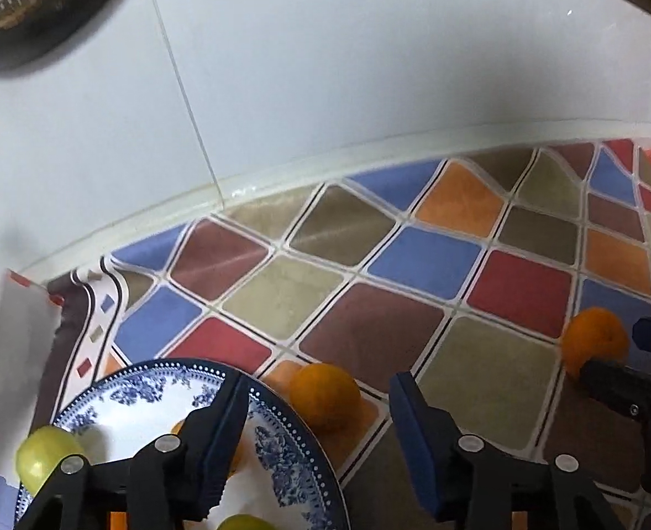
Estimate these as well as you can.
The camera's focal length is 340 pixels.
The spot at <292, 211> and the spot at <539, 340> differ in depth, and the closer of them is the spot at <539, 340>.
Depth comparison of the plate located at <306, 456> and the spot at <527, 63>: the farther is the spot at <527, 63>.
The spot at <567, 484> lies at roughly 5 cm from the camera.
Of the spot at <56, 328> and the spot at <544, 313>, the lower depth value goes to the spot at <544, 313>.
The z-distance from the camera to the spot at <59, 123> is 21 cm.
